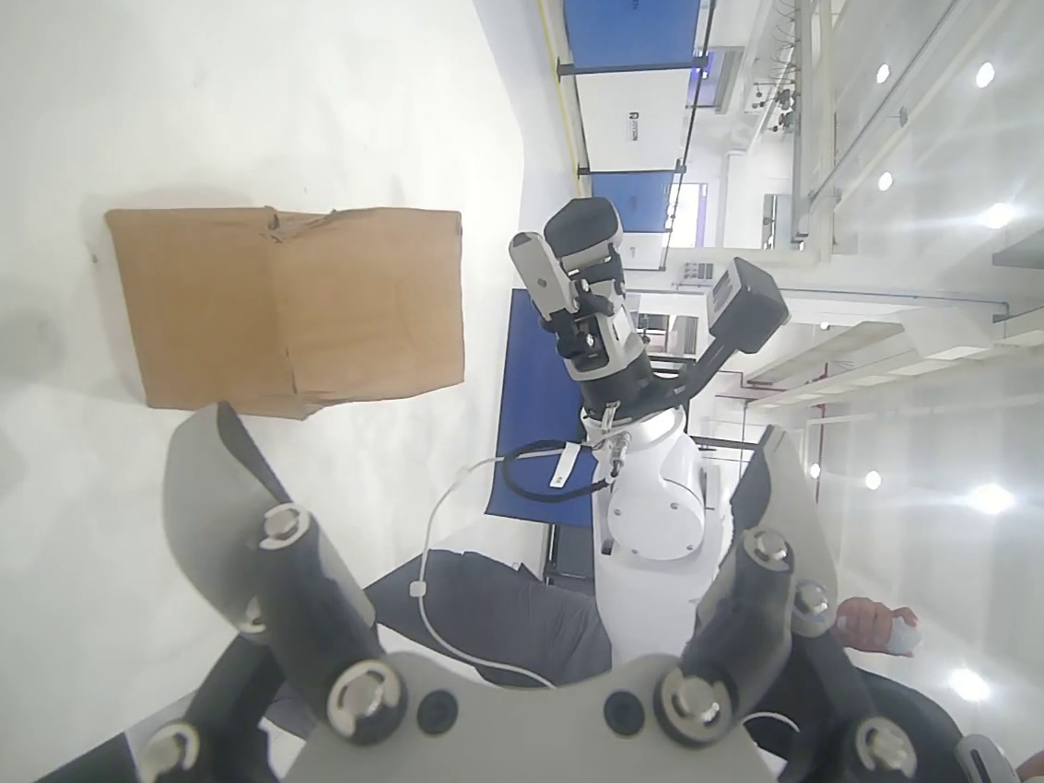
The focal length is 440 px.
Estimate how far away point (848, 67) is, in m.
4.80
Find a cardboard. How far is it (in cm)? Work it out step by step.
Location: (264, 311)
Edges: (283, 213), (286, 417)
Apparent size = √((286 − 283)² + (417 − 213)²) = 204 px
True size ≈ 7.6 cm
Depth = focal length × true size ÷ apparent size = 440 × 7.6 ÷ 204 = 16.4 cm
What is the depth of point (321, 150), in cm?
26.9
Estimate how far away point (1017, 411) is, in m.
4.36
